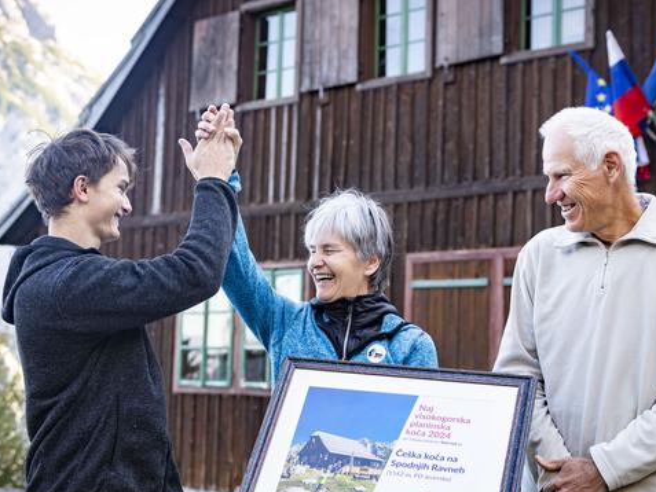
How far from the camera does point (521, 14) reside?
33.8 feet

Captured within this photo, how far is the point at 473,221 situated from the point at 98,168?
755 cm

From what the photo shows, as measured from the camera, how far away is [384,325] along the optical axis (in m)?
3.31

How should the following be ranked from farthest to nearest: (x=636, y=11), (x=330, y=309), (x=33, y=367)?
1. (x=636, y=11)
2. (x=330, y=309)
3. (x=33, y=367)

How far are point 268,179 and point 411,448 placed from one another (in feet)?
30.7

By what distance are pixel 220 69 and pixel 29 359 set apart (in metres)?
10.1

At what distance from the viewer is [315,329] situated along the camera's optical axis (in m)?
3.34

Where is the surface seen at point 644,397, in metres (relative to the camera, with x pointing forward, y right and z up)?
(3.06, 0.86, -0.41)

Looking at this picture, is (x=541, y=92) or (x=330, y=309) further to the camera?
(x=541, y=92)

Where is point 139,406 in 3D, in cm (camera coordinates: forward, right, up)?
(283, -48, -41)

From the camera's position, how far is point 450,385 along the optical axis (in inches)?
118

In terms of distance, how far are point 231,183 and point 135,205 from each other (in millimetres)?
10527

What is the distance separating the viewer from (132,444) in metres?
2.80

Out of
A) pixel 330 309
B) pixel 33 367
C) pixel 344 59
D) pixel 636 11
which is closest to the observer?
pixel 33 367

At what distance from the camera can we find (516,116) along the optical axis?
398 inches

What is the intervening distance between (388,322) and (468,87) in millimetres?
7507

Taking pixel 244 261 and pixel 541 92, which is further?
pixel 541 92

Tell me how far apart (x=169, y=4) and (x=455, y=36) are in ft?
12.3

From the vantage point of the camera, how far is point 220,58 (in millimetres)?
12696

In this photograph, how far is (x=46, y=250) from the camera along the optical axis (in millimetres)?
2909

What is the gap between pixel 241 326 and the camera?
12111mm

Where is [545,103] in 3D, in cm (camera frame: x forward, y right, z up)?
(990, 190, 125)

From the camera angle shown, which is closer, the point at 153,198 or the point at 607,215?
the point at 607,215
